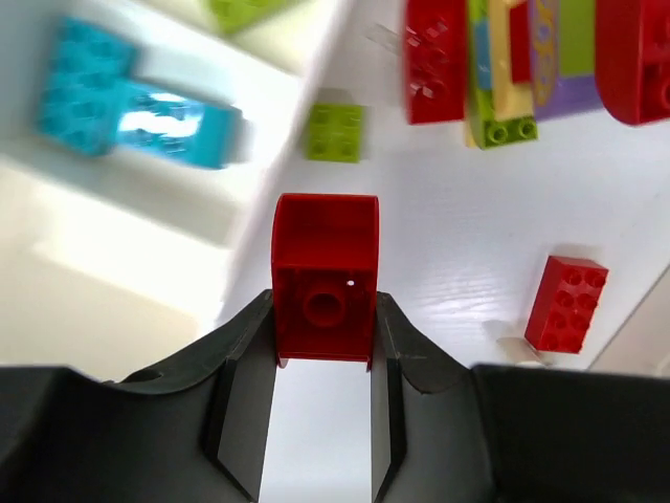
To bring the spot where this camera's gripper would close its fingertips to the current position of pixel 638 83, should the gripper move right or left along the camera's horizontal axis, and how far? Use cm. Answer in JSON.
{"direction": "right", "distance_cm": 8.8}

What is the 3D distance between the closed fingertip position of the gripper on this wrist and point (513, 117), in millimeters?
135

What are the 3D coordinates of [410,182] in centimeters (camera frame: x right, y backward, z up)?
(4.8, -25.9, 4.6)

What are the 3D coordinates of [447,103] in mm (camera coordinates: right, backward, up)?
(62, -225, 83)

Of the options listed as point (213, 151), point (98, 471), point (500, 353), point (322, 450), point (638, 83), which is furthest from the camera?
point (322, 450)

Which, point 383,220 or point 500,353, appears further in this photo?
point 500,353

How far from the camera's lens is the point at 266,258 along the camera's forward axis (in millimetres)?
271

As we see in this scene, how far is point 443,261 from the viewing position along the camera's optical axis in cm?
27.7

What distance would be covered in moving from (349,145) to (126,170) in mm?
135

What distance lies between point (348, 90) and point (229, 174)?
8.7cm

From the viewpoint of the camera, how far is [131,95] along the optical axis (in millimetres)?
197

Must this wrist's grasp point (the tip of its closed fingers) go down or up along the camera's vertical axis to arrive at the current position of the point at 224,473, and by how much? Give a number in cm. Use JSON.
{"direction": "down", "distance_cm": 2.5}

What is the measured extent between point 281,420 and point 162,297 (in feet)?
0.422

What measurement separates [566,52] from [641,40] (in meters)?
0.033

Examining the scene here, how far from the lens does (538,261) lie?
0.918 ft

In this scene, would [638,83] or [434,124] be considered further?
[434,124]

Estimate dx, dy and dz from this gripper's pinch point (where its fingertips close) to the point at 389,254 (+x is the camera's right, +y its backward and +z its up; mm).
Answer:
(42, -124, 17)

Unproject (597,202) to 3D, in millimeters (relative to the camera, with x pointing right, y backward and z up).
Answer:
(173, -268, 35)

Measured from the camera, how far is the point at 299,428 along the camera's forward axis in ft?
1.036

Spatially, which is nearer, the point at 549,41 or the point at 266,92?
the point at 549,41

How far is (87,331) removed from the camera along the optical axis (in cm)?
28.2

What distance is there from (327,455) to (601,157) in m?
0.290

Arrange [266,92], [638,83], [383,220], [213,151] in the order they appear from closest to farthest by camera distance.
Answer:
1. [638,83]
2. [213,151]
3. [266,92]
4. [383,220]

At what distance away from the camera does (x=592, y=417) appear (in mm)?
32

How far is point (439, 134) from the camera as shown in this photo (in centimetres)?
25.1

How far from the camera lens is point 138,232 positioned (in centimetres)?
26.1

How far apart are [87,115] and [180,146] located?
0.189 ft
